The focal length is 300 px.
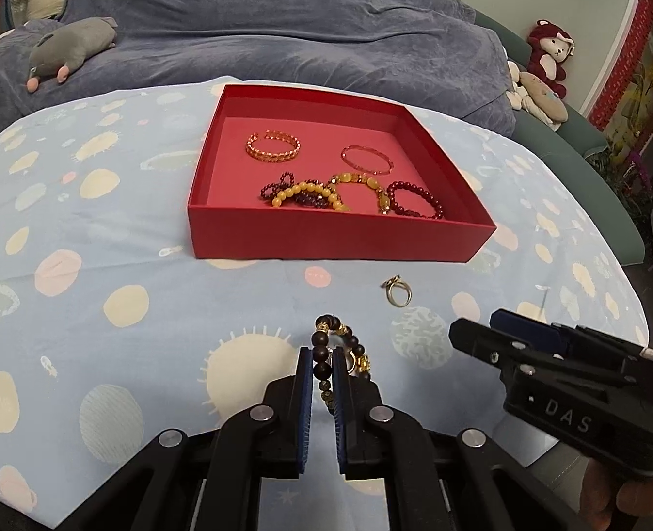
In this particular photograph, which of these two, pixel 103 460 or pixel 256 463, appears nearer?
pixel 256 463

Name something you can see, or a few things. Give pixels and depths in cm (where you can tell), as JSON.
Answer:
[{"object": "grey plush toy", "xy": [69, 50]}, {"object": "gold ring", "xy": [399, 293]}, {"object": "light blue cloth", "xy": [79, 302], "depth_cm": 15.6}, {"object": "red box", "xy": [321, 242], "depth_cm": 21.0}, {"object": "dark bead bracelet", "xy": [322, 369]}]

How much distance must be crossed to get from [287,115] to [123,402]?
36.2cm

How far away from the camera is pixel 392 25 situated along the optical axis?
3.355 ft

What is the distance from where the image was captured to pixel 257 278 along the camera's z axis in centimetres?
20.5

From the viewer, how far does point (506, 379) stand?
0.107 meters

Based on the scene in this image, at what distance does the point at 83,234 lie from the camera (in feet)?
0.621

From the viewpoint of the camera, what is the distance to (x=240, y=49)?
2.444 feet

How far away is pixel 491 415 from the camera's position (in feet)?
0.567

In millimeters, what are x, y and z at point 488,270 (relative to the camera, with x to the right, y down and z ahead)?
(162, 4, 268)

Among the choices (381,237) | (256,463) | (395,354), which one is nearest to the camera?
(256,463)

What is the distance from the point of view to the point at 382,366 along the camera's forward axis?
18.4 cm

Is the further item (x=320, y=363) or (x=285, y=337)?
(x=285, y=337)

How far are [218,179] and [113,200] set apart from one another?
0.343 ft

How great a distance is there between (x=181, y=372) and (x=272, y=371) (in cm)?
5.5

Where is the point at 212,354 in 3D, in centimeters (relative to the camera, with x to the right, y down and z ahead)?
(-6.8, 5.3, 16.4)

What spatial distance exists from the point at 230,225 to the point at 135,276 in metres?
0.082

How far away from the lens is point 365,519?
0.393 ft
